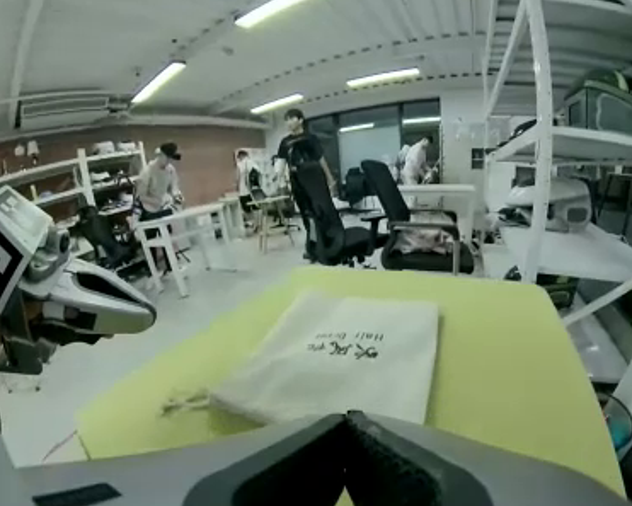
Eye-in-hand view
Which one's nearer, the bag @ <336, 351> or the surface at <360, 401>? Should be the surface at <360, 401>.
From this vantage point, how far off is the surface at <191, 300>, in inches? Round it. That's 95in.
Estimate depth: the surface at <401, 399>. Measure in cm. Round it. Roughly 23cm from the viewpoint.
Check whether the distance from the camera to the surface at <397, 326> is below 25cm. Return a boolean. False
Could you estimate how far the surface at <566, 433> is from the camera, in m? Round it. About 0.14m.
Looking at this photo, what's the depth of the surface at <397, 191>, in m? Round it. Somewhere near 1.62m.
